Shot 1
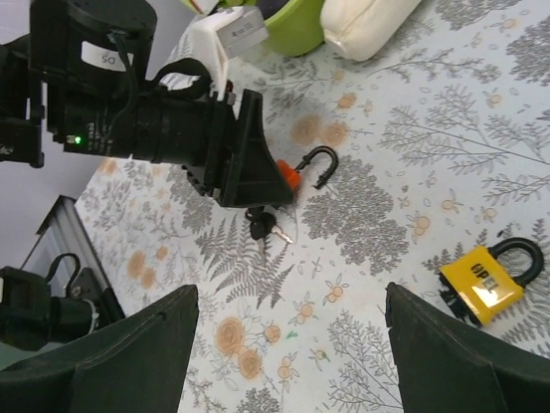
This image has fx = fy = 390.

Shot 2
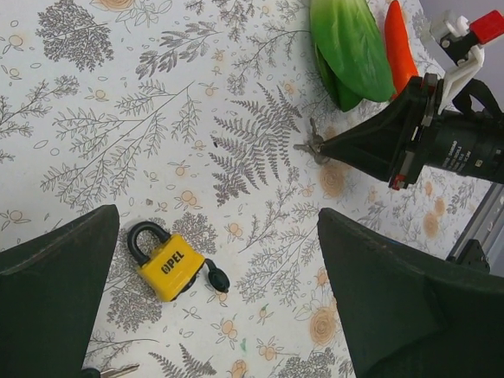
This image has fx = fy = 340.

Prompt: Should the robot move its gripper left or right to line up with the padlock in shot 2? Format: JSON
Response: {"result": "left"}

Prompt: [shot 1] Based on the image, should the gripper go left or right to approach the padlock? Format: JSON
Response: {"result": "right"}

